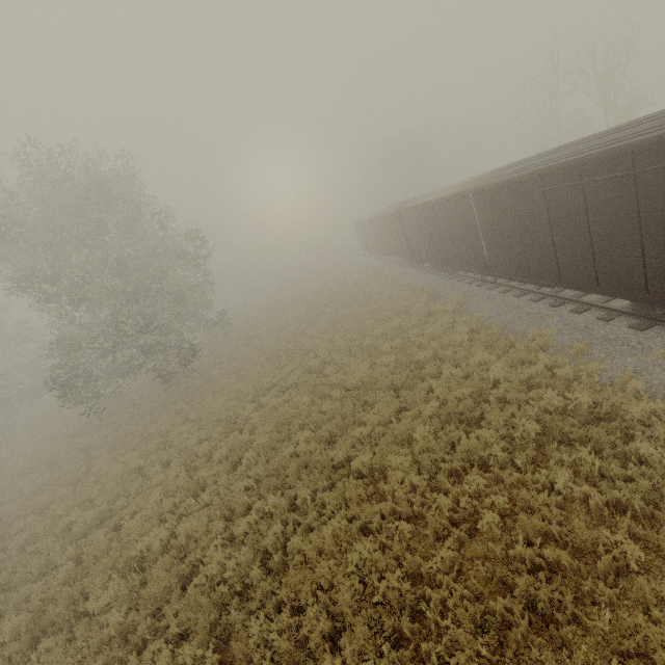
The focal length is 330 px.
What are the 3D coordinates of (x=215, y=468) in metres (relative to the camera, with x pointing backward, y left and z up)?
(-11.45, 4.03, -4.67)

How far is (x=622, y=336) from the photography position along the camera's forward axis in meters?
9.06

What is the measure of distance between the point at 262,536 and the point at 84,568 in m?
5.78

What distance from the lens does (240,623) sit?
21.4ft

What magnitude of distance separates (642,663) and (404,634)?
3060 mm

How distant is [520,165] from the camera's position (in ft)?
36.6

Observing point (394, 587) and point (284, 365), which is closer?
point (394, 587)

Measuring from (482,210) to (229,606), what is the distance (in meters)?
14.4

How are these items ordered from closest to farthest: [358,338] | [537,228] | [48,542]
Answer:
1. [537,228]
2. [48,542]
3. [358,338]

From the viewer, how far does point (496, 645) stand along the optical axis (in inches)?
181

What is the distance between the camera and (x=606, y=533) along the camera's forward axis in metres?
5.15

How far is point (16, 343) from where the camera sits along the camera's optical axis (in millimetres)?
33688

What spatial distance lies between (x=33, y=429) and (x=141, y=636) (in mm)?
30513

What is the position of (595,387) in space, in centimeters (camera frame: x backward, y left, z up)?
(-839, -665, -138)

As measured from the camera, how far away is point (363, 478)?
8.92 m

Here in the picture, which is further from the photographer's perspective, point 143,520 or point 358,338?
point 358,338

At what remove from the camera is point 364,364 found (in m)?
14.1

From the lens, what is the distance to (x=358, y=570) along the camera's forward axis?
630 cm

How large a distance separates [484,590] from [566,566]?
53.1 inches

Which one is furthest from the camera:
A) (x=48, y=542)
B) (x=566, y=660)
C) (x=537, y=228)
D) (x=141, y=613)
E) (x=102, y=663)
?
(x=48, y=542)

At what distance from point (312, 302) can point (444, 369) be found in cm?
2106

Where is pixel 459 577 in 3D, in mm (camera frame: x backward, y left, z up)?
(-5719, -2189, -4209)

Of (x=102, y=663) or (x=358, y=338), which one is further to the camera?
(x=358, y=338)
